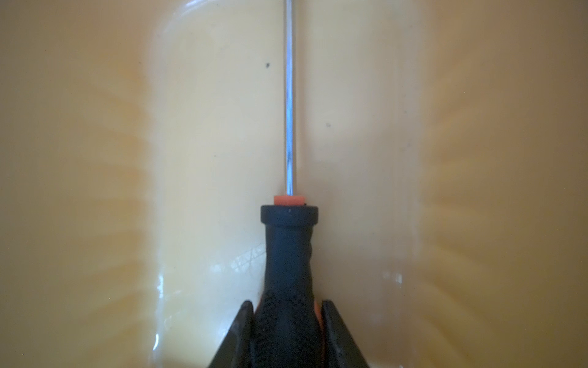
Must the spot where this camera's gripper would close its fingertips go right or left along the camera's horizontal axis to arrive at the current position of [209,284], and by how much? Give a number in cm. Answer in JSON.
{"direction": "left", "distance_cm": 4.3}

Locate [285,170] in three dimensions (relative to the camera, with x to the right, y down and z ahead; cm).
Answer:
(-0.2, -1.0, 10.2)

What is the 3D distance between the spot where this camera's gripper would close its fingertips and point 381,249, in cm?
5.1

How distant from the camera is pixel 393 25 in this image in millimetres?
92

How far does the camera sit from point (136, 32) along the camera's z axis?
10.8 cm

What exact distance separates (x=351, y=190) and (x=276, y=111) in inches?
2.07

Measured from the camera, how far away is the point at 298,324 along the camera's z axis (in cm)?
7.7

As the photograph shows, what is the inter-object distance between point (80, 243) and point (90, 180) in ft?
0.09

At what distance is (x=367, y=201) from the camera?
9.7cm

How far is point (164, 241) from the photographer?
0.12 meters

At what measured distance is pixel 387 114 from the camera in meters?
0.09

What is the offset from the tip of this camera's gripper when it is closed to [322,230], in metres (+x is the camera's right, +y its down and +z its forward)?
(0.018, -0.032, 0.007)

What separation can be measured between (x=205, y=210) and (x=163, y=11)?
10.5 centimetres

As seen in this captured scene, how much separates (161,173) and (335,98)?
10.2 cm

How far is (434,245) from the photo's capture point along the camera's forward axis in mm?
89

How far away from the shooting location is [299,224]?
3.22 inches

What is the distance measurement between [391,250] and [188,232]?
10.7 centimetres

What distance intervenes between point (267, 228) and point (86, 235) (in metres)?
0.08

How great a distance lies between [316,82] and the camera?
10.0 centimetres

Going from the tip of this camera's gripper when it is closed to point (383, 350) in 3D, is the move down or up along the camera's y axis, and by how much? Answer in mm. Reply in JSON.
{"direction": "down", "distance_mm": 20}

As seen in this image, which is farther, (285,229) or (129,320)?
(129,320)

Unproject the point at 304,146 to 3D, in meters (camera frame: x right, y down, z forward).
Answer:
(0.008, -0.021, 0.102)

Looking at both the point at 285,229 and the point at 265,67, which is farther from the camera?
the point at 265,67

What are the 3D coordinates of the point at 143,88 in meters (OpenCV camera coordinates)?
(-0.080, -0.053, 0.113)
